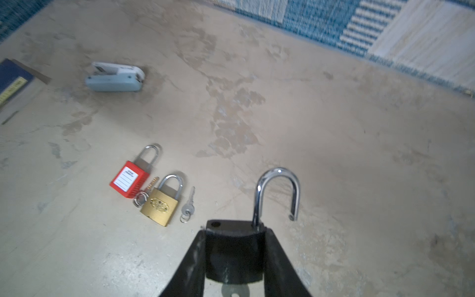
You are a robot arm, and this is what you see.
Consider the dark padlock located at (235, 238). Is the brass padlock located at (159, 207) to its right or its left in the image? Left.
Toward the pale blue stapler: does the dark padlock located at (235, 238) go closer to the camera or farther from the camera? Farther.
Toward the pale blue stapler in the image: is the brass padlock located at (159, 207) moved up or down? Up.
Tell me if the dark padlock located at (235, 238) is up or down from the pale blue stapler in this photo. Down.
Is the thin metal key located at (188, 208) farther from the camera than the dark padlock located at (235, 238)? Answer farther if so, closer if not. Farther.
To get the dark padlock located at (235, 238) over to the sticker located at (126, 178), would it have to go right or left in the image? Left.
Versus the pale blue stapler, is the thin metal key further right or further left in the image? Right.
